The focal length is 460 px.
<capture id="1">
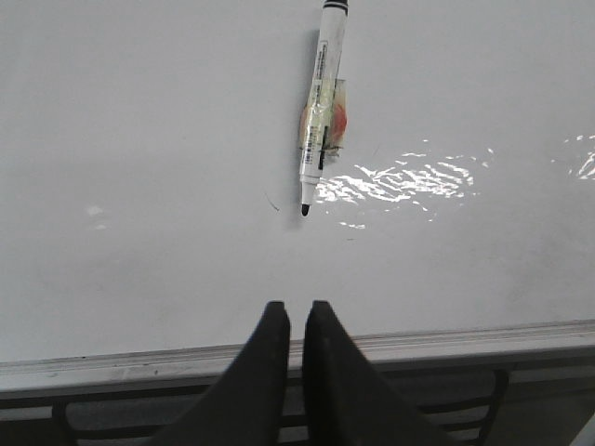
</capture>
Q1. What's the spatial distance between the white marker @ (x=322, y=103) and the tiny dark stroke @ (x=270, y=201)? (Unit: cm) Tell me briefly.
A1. roughly 7.3 centimeters

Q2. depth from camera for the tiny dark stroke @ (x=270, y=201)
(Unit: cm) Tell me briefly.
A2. Close to 30.7 centimeters.

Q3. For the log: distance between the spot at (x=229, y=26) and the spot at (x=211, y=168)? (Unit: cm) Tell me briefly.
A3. ~9.5 centimeters

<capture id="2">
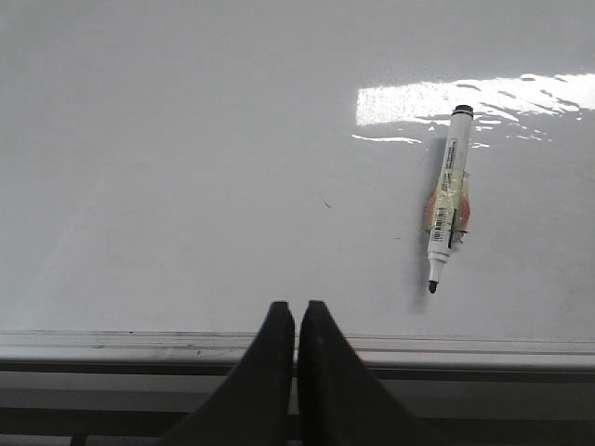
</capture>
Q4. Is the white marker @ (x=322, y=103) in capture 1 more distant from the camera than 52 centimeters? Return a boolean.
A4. false

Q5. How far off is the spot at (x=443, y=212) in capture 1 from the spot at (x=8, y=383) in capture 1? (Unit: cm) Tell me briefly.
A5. 30.8 centimeters

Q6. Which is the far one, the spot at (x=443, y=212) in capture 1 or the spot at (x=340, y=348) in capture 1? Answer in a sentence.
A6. The spot at (x=443, y=212) in capture 1 is more distant.

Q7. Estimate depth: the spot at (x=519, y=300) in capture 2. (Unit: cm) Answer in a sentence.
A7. Its depth is about 31.4 centimeters.

